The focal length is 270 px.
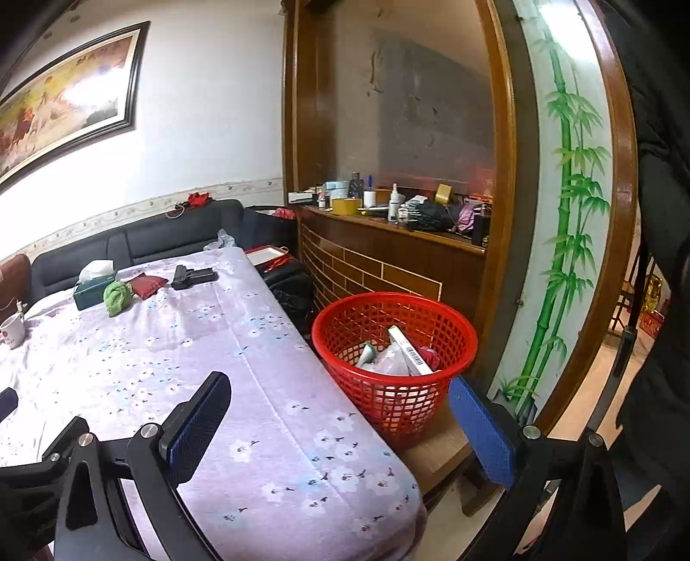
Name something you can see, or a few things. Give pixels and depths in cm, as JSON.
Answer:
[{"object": "long white box", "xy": [410, 350], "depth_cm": 34.5}, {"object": "red basket", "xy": [453, 322], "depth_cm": 35.0}]

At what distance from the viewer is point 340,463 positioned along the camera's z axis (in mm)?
193

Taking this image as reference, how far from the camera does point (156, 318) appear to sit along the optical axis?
1.371 ft

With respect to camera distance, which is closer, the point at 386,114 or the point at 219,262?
the point at 219,262

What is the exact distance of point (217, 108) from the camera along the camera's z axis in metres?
1.37

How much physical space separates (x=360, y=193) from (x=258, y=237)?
0.71m

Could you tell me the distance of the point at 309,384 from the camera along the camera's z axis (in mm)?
285

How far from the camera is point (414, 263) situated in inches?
26.00

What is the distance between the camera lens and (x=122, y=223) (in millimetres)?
1334

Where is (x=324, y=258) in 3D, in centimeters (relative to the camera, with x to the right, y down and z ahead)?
(-6.6, -16.5, 108.9)

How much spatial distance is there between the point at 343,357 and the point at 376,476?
22.7 cm

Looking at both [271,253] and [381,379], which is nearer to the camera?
[381,379]

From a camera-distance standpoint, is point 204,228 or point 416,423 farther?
point 204,228

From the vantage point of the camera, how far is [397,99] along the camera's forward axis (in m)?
0.72

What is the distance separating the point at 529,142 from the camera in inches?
14.52

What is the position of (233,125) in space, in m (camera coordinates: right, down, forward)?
(-0.754, -1.225, 1.486)

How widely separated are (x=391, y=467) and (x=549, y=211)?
587mm

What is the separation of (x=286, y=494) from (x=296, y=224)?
57.02 inches
